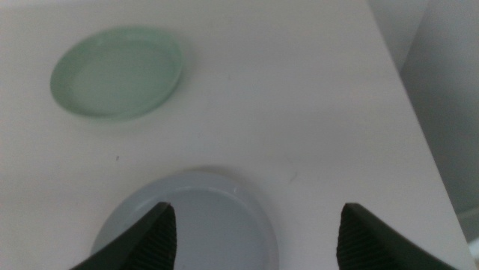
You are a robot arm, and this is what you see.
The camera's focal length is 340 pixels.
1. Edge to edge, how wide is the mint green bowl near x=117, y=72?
roughly 19.4 centimetres
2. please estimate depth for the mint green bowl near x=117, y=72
roughly 50.9 centimetres
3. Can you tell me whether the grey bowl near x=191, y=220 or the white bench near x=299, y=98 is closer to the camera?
the grey bowl
